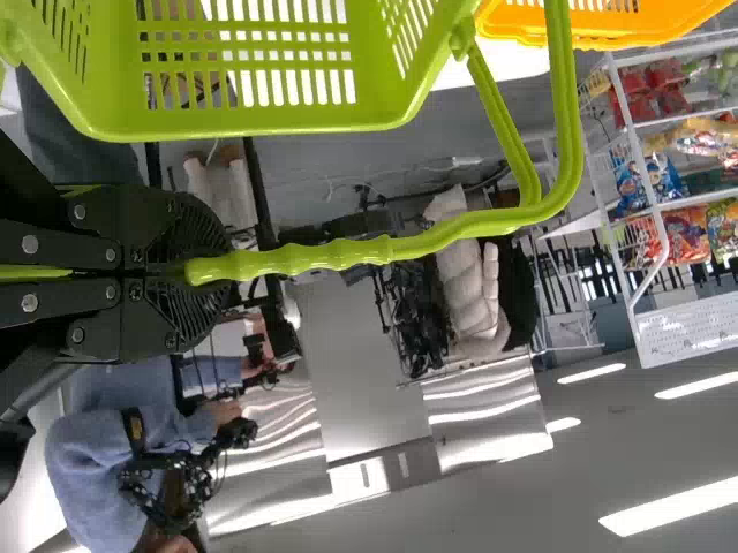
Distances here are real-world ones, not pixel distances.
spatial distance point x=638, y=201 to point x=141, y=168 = 2.38 m.
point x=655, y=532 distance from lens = 2.79 m.
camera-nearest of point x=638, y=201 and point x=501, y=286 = Point x=638, y=201.
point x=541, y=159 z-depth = 3.64 m.
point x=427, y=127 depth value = 2.75 m.
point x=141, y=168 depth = 2.45 m.
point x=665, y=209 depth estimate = 1.62 m.
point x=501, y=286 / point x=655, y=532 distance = 1.84 m.
